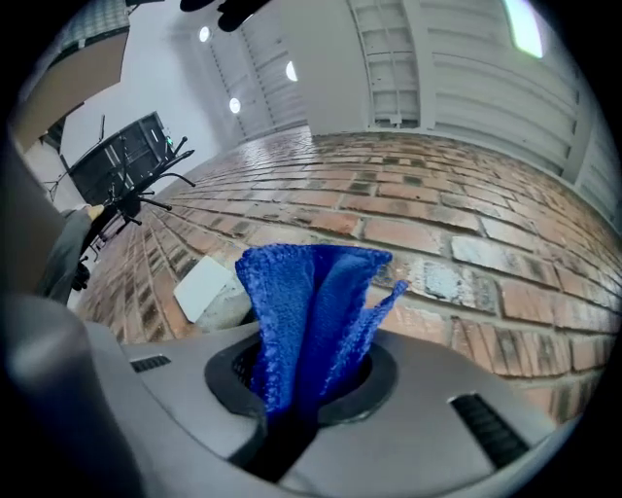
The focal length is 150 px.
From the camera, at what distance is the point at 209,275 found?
196mm

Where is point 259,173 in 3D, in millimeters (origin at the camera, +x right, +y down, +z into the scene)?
(-198, -284, 521)

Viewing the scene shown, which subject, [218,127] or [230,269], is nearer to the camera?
[230,269]

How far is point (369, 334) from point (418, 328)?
0.246ft

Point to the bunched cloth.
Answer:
(306, 306)

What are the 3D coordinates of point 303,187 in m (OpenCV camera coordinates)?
(-0.017, -0.143, 0.337)

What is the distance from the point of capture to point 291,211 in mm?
274

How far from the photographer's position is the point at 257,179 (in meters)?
0.478

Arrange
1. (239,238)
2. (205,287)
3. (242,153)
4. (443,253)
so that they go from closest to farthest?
1. (443,253)
2. (205,287)
3. (239,238)
4. (242,153)

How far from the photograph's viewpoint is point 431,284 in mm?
125

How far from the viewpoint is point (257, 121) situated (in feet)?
11.244

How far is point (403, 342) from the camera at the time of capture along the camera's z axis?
65 mm

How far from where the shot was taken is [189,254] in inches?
10.47

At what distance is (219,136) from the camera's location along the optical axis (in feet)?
11.775

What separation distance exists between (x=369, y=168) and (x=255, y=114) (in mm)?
5066

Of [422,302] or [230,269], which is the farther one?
[230,269]

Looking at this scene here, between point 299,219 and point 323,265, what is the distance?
159mm

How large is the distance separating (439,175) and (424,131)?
2.364 ft
